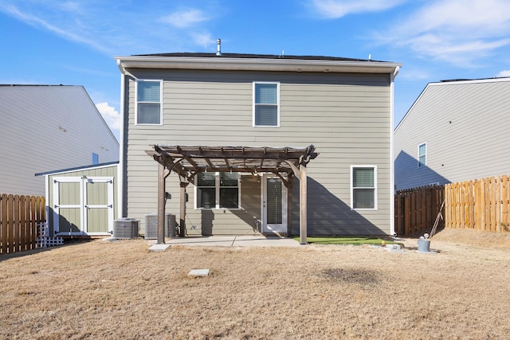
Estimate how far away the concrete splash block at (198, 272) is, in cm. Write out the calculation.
Endpoints: (188, 272), (209, 272)
Real size ~ 34.4 cm
Size in pixels = 209 - 188 = 21 px
Focal length ~ 340 px
Depth = focal length * real size / size in pixels = 340 * 34.4 / 21 = 557.0 cm
